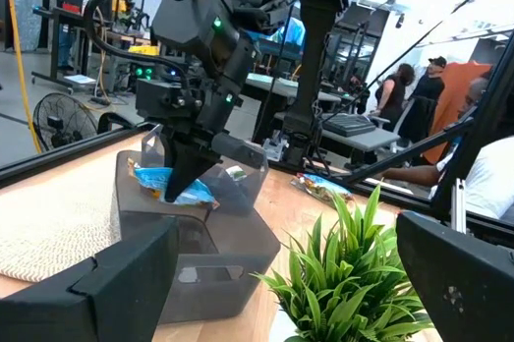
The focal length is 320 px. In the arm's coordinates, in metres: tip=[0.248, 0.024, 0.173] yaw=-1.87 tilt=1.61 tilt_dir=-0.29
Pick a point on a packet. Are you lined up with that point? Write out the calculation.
Packet: at (151, 176)
Going straight down, the gripper lands: below the image
Offset right in the image ≈ -0.106 m
Offset up in the image ≈ 0.239 m
Image right, in the arm's axes = (cos(yaw), sin(yaw)) = (cos(-1.87), sin(-1.87)) = (-0.295, -0.956)
Image up, in the arm's axes = (-sin(yaw), cos(yaw)) = (0.956, -0.295)
Move = offset right × image right + offset up × image up = -0.106 × (-0.295, -0.956) + 0.239 × (0.956, -0.295) = (0.260, 0.031) m
Goal = tip + move = (0.248, 0.024) + (0.260, 0.031) = (0.508, 0.055) m
Distance to move = √(0.260² + 0.031²) = 0.262 m
Lined up (within 0.02 m)? 0.262 ≥ 0.02, so no
